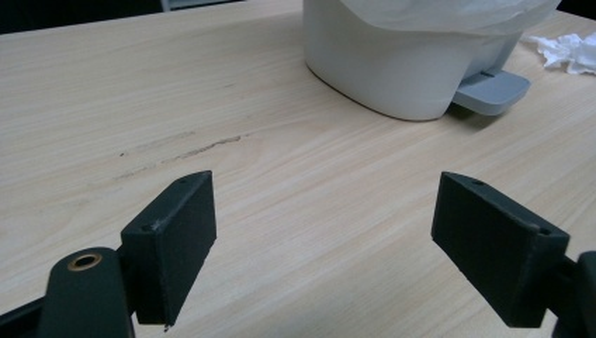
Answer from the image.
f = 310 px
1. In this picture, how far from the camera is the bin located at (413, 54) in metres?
0.223 metres
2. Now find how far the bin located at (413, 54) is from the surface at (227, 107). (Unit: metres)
0.163 metres
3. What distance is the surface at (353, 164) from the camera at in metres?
0.228 metres
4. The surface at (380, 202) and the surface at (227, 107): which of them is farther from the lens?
the surface at (227, 107)
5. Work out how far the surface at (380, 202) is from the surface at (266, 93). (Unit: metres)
0.160 metres
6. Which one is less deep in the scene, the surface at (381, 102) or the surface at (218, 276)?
the surface at (218, 276)
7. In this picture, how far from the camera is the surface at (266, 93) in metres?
0.298 metres
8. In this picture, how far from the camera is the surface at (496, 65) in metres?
0.278 metres
